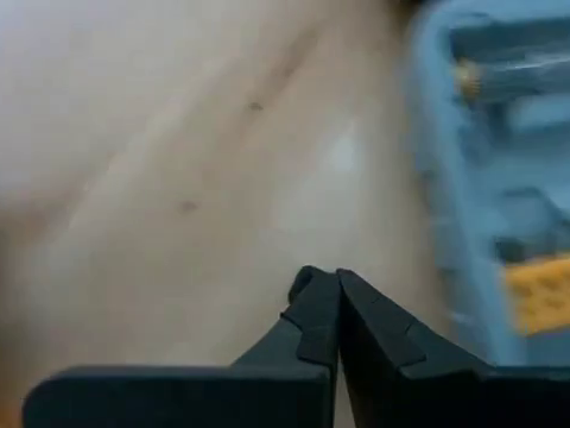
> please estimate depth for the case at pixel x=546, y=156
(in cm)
11.7 cm.
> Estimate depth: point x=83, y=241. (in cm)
9.9 cm.
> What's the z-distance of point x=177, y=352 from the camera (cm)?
9.9 cm.
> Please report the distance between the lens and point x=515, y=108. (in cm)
11.4 cm.
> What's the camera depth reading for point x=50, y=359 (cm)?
9.5 cm.
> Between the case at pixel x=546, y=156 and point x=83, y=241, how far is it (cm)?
13.7 cm.
